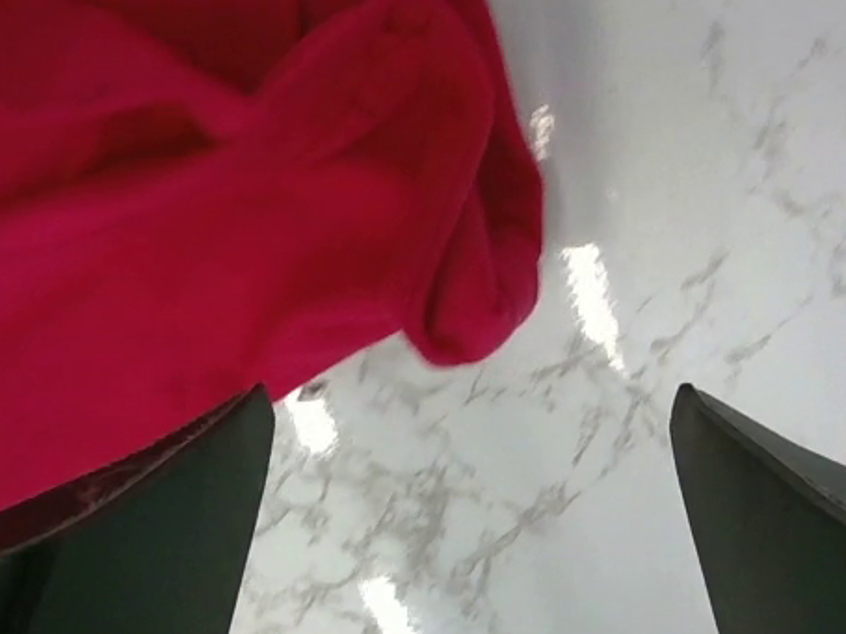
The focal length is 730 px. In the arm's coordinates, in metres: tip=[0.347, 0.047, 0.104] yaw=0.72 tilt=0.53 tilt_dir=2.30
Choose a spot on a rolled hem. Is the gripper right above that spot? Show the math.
Rolled hem: at (473, 277)
Spot straight below the gripper: (471, 316)
Offset right in the image ≈ 0.000 m
Offset up in the image ≈ 0.011 m
Image right, in the arm's axes = (cos(yaw), sin(yaw)) = (cos(0.72), sin(0.72)) = (0.752, 0.659)
Image up, in the arm's axes = (-sin(yaw), cos(yaw)) = (-0.659, 0.752)
Move = offset right · image right + offset up · image up = 0.000 · (0.752, 0.659) + 0.011 · (-0.659, 0.752) = (-0.007, 0.008) m
Target = tip + move = (0.347, 0.047) + (-0.007, 0.008) = (0.340, 0.055) m
Length of the move = √((-0.007)² + 0.008²) = 0.011 m
Lined up (within 0.02 m)? 0.011 < 0.02, so yes
